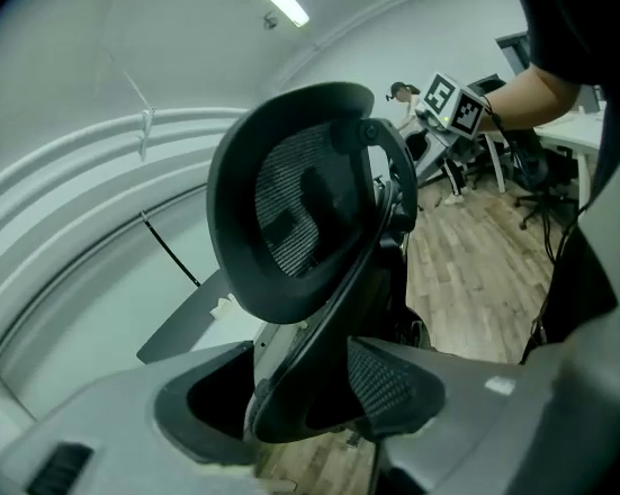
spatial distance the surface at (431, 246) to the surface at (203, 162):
241.8 cm
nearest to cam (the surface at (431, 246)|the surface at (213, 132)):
the surface at (213, 132)
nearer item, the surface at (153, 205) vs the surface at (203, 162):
the surface at (153, 205)
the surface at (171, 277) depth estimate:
107.5 cm
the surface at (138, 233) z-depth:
95.5 cm
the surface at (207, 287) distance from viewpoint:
108.1 cm
